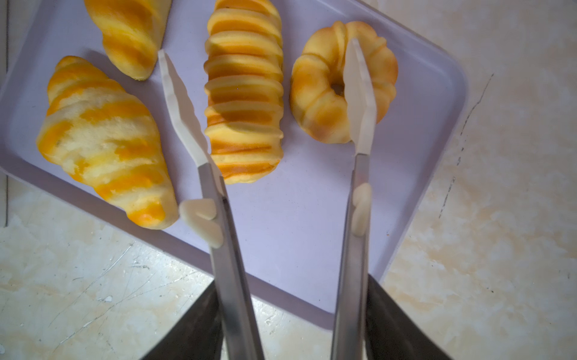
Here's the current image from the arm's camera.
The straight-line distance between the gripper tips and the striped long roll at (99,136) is 17.9 centimeters.
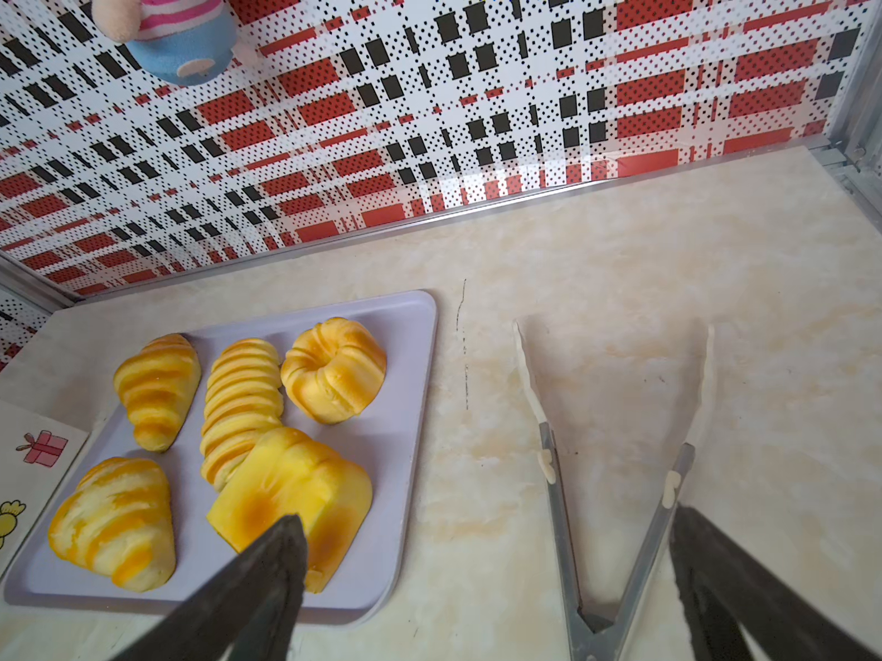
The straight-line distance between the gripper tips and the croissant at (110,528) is 37.6 centimeters.
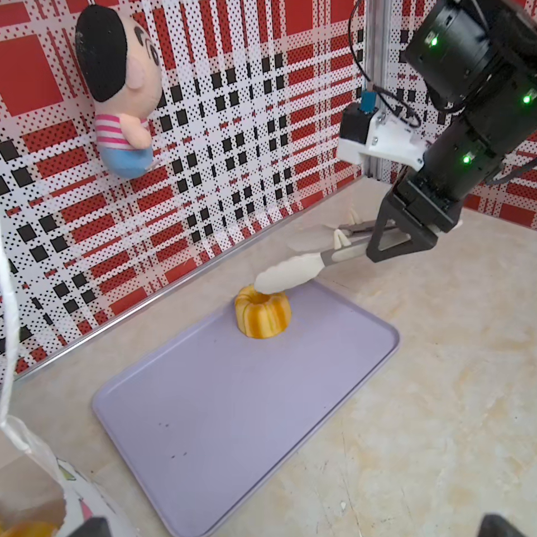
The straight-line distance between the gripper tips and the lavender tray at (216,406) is 41.4 centimeters.
